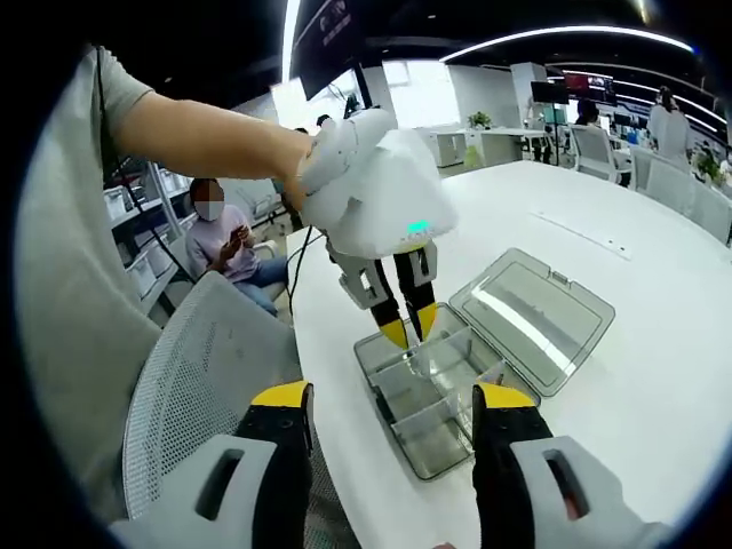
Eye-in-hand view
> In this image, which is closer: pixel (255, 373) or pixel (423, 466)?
The closer one is pixel (423, 466).
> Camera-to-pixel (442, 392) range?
I'd say 22.8 cm.
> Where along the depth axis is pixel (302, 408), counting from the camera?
Depth: 8.1 cm.
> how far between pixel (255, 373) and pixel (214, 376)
Estimated: 6.1 cm.
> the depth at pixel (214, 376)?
20.0 cm or so.
